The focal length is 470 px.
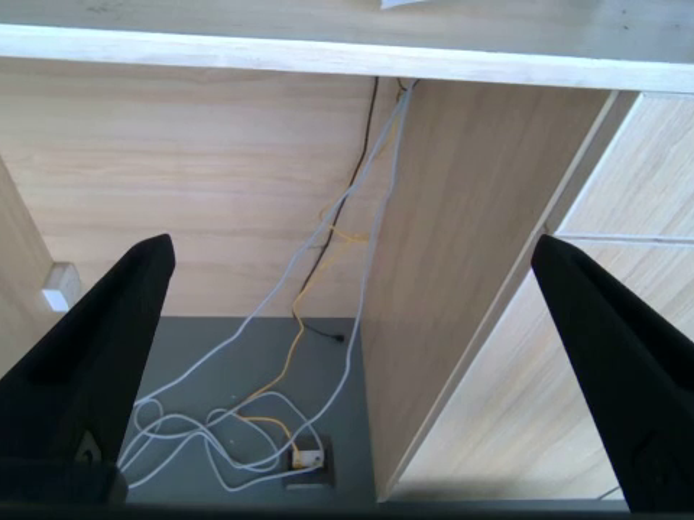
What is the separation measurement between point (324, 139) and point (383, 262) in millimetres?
288

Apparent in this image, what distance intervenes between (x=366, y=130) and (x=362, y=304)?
503mm

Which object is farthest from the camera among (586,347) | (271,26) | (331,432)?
(331,432)

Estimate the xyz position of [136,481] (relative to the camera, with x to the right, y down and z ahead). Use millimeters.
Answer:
(-461, 488, 1035)

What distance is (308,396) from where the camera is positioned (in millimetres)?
1173

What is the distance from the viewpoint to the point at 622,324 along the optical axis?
0.318 ft

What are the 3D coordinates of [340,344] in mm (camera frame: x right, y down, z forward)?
(-16, 223, 1267)

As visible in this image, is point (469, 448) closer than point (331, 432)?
Yes

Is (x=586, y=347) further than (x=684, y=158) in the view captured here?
No

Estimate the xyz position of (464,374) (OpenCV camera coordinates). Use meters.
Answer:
(0.138, 0.136, 0.575)

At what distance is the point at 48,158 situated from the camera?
0.91 m

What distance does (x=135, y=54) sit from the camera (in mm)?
230

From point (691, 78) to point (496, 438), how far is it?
1.832 ft

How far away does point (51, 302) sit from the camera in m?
1.09

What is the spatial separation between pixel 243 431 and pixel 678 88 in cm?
105.9

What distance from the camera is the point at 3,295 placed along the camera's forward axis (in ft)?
3.01

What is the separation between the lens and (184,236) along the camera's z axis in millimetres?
1079

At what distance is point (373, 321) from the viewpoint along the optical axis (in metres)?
1.12

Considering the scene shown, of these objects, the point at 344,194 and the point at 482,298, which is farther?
the point at 344,194

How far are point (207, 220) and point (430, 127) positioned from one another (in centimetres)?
53.5

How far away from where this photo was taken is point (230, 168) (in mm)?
950

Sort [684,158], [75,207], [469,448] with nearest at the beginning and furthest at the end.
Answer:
1. [684,158]
2. [469,448]
3. [75,207]

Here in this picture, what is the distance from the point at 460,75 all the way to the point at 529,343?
0.33m
